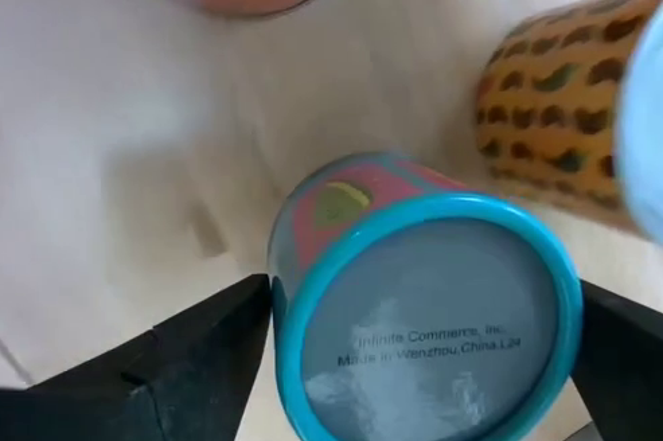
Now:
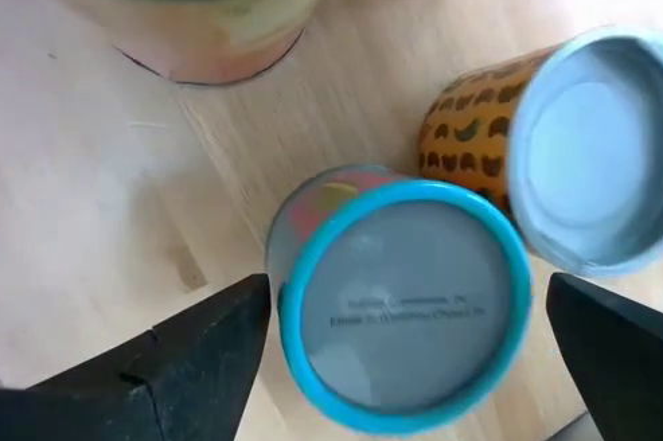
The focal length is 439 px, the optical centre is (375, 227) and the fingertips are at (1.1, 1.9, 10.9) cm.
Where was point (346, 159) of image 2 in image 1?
[393, 115]
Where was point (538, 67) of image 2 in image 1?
out of view
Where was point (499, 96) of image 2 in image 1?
[605, 33]
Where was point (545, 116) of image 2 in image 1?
[656, 60]
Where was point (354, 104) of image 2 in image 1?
[406, 48]
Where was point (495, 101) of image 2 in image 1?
[598, 40]
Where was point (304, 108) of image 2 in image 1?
[348, 49]
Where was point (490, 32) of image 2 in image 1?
out of view
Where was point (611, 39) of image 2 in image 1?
out of view
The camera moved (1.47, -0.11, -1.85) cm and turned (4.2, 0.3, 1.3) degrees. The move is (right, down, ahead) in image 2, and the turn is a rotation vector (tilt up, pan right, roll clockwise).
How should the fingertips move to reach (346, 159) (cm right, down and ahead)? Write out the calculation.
Match in image 1: (393, 115)
Lens distortion: small
Corrected for the turn = (393, 115) rotated by (-4.2, -0.3, -1.3) degrees = (388, 148)
Parallax in x = 388 - 346 = 42 px
Pixels from centre = 388 - 375 = 13 px
Depth = (focal length * move right - pixels from centre * move ahead) / parallax = (439 * 1.47 - 13 * (-1.85)) / 42 = (645.33 - (-24.05)) / 42 = 669.38 / 42 = 15.9 cm
Right of the camera = (x - centre x) * depth / focal length = (346 - 375) * 15.9 / 439 = -1.1 cm
Down from the camera = (y - centre y) * depth / focal length = (159 - 227) * 15.9 / 439 = -2.5 cm
From the fingertips = (right, down, depth) - fingertips = (-1.1, -2.5, 15.9) - (1.1, 1.9, 10.9) = (-2.2, -4.4, 5.0) cm
Would closing now pinch that exact spot? no
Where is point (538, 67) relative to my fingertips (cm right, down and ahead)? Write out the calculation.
Match in image 1: out of view, so can't triangulate
Estimated depth ~ 10.7 cm
Right of the camera = (x - centre x) * depth / focal length = (538 - 375) * 10.7 / 439 = 4.0 cm
Down from the camera = (y - centre y) * depth / focal length = (67 - 227) * 10.7 / 439 = -3.9 cm
From the fingertips = (right, down, depth) - fingertips = (4.0, -3.9, 10.7) - (1.1, 1.9, 10.9) = (2.9, -5.8, -0.2) cm
Would closing now pinch that exact spot? no
